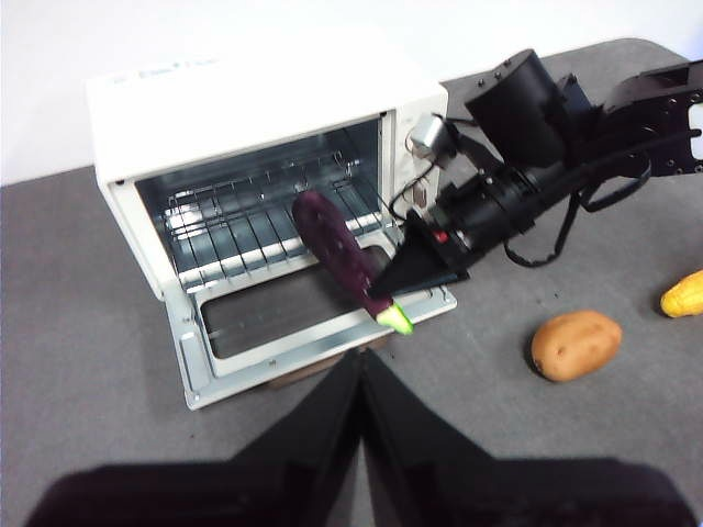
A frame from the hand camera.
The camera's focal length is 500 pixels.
How far is the eggplant located at (335,250) from the end effector fingertips? Give it in cm.
~38.6 cm
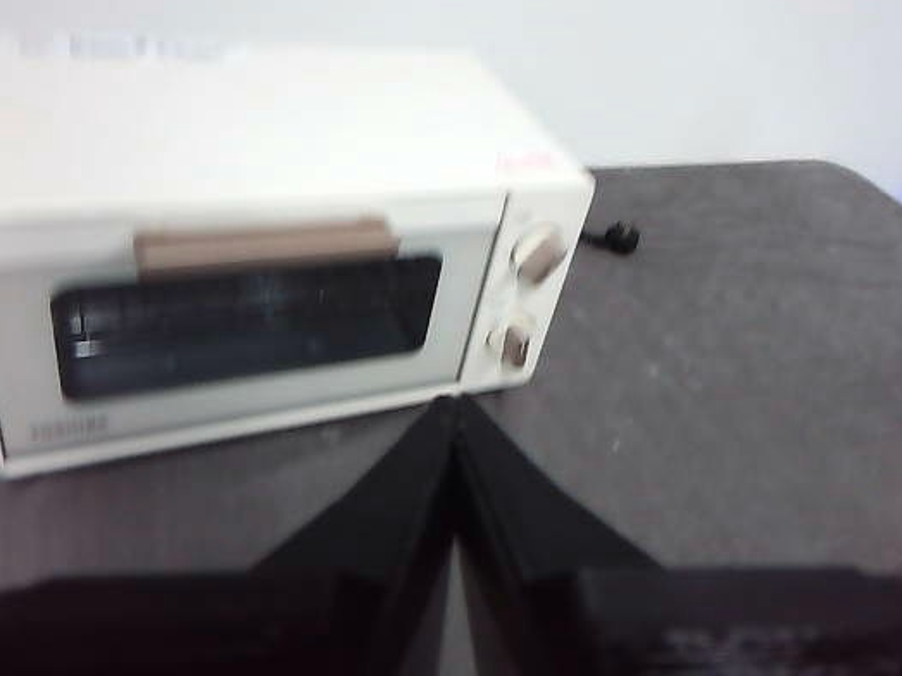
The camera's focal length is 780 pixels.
How far is the oven located at (252,254) from the end effector fingertips? Give it in cm.
~29.8 cm
